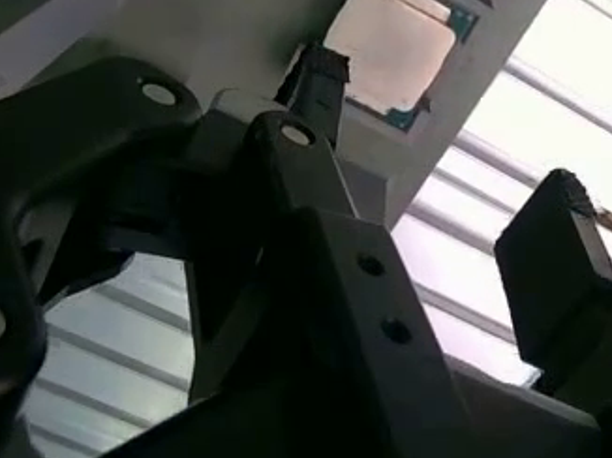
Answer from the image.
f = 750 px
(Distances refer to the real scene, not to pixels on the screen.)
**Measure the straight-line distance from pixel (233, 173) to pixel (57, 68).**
8.9 inches

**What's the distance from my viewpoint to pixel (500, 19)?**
10.8 inches

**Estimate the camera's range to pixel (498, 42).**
11.0 inches

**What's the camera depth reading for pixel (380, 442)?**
2.6 inches

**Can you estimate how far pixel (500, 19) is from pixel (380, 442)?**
9.4 inches

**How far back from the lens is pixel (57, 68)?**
12.2 inches

